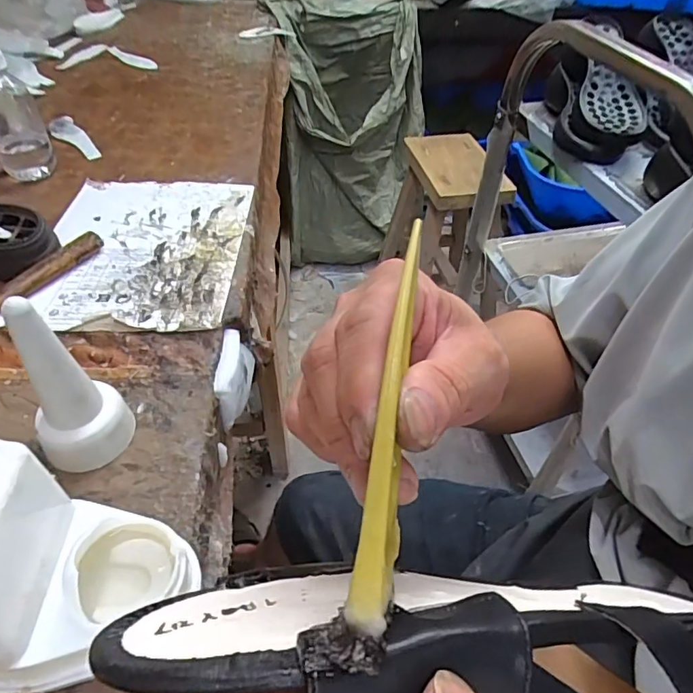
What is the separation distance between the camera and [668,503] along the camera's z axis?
262 millimetres

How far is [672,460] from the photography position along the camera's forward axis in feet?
0.855

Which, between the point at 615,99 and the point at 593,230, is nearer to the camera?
the point at 615,99

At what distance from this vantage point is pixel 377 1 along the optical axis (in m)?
1.320

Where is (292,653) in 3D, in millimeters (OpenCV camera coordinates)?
(-13, 75, 125)

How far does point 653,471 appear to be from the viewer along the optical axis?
26.8 centimetres

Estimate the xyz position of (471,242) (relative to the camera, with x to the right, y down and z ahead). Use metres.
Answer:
(0.245, -0.204, 0.996)

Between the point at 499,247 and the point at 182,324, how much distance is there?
705mm

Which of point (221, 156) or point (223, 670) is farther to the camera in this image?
point (221, 156)

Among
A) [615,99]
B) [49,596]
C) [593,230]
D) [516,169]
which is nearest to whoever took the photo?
[49,596]

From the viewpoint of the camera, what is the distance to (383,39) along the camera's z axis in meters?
1.345

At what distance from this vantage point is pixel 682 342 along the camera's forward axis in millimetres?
267

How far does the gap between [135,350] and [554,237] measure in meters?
0.865

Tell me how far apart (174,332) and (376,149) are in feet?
3.667

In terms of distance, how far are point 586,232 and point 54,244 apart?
0.971 m

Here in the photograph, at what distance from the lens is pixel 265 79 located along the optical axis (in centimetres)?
101.2

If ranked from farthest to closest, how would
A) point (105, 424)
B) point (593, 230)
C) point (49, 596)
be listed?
1. point (593, 230)
2. point (105, 424)
3. point (49, 596)

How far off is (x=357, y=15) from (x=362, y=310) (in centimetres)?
145.9

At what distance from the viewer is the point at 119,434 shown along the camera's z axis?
16.20 inches

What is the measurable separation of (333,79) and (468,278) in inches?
31.48

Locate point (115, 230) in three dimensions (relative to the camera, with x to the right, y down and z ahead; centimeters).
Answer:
(-29.1, -14.6, 63.2)

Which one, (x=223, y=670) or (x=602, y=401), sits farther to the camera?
(x=602, y=401)

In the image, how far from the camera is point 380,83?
4.620ft
